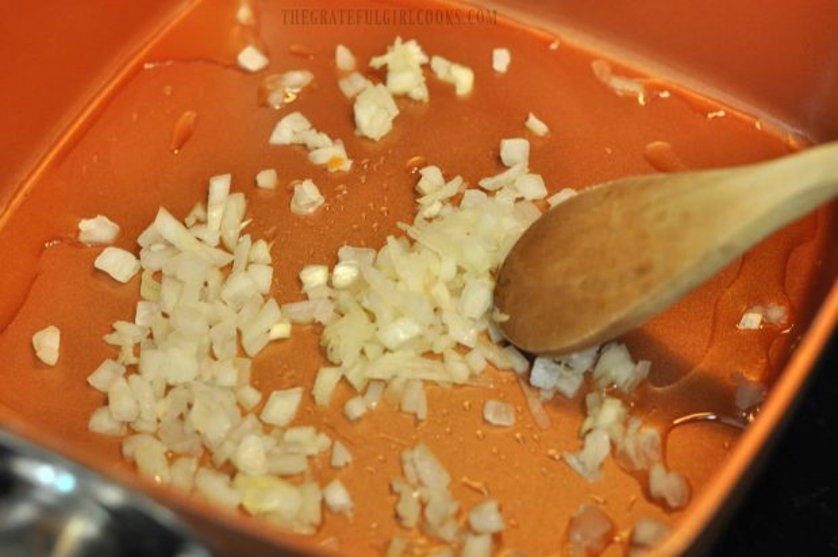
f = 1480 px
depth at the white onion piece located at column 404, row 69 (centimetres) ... 48
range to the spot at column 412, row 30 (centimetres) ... 50
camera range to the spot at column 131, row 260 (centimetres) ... 44
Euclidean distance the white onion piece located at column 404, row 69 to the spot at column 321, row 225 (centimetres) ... 7
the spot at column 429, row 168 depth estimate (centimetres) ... 46
